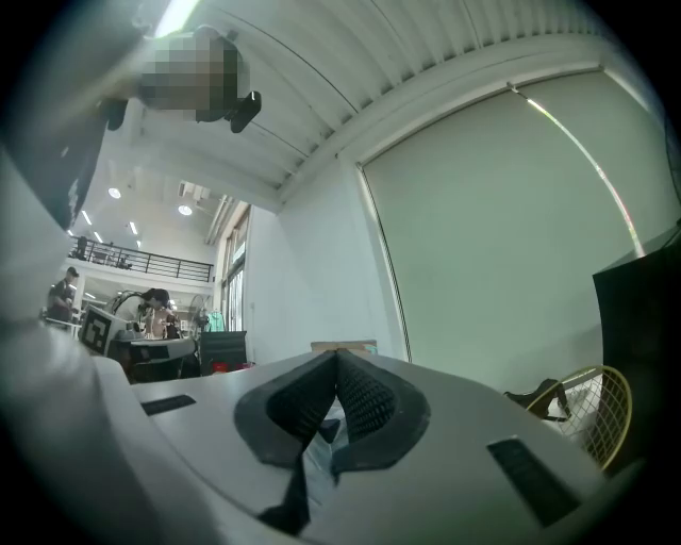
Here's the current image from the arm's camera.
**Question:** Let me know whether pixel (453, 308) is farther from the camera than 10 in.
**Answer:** Yes

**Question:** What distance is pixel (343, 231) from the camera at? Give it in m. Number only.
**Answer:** 1.266

